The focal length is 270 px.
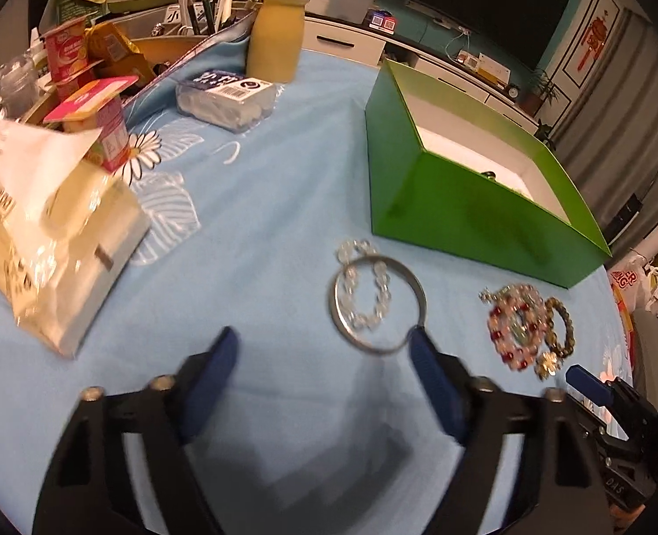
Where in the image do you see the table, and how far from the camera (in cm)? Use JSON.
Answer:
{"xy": [257, 225], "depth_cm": 16.1}

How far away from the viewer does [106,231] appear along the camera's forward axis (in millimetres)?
97

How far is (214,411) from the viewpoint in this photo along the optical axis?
0.10 meters

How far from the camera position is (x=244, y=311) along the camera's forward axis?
5.25 inches

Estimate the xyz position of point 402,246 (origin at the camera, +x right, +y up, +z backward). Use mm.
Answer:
(51, 14, -185)

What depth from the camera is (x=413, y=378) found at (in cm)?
13.7

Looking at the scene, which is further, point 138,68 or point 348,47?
point 348,47

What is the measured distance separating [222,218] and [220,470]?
5.58 inches

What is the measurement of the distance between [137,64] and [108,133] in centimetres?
15.1

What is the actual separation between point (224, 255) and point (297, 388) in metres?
0.08

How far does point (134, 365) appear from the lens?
0.332 feet

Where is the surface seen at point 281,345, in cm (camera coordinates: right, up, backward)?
(-2.4, -3.9, -13.0)

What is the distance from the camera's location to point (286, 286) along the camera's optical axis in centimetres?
14.7

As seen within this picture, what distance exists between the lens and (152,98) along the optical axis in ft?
0.58

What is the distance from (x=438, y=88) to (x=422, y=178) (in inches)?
8.33

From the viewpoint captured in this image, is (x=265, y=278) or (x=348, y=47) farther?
(x=348, y=47)

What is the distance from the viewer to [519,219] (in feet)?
0.50
